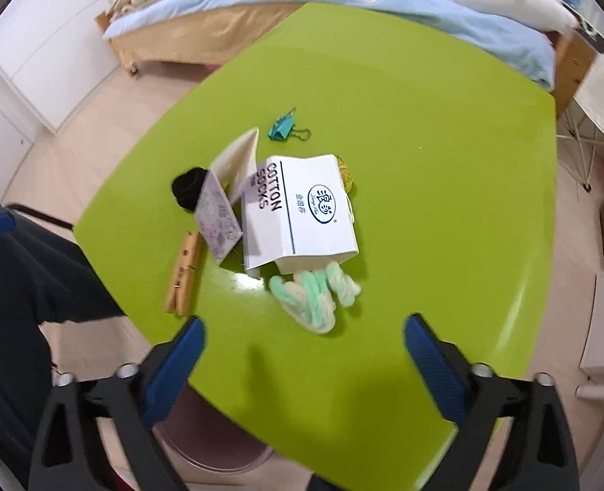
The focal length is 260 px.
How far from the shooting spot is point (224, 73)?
0.265m

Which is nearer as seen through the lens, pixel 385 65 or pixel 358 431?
pixel 358 431

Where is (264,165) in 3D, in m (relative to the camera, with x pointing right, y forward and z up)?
(-0.023, 0.148, 0.048)

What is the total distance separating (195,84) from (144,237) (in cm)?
103.9

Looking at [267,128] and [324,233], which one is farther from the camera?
[267,128]

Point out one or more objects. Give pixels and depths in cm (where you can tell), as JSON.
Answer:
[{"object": "purple card", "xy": [217, 217], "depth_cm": 13.5}, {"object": "mint-green knotted band", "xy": [315, 292]}, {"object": "wooden clothespin", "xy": [184, 279], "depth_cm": 15.7}]

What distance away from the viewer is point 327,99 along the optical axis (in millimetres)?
221

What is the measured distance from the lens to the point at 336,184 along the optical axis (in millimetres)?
146

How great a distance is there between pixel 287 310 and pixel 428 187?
0.140 meters

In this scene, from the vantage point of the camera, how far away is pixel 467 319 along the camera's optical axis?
14.3 centimetres

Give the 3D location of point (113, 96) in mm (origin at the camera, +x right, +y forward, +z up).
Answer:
(-1134, 1024, 902)

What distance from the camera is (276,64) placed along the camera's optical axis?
10.14 inches

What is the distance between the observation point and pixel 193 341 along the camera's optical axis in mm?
94

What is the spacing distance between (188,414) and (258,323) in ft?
1.238

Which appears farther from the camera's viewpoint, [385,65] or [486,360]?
[385,65]

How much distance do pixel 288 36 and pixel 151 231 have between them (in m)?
0.335

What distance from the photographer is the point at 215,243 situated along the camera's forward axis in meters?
0.153

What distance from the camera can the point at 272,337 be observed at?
0.151 metres
